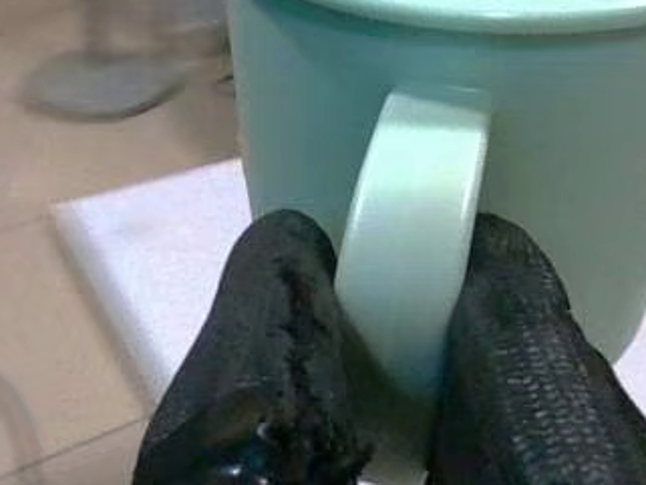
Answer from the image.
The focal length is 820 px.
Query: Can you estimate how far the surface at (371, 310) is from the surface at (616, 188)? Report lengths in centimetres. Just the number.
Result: 4.3
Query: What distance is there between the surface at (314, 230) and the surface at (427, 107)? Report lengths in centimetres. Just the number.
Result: 1.9
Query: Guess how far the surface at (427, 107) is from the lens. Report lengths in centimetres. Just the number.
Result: 8.3
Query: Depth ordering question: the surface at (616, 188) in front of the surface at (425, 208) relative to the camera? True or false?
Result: false
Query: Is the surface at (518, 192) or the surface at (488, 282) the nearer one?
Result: surface at (488, 282)
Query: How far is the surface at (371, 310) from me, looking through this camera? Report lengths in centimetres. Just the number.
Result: 7.6
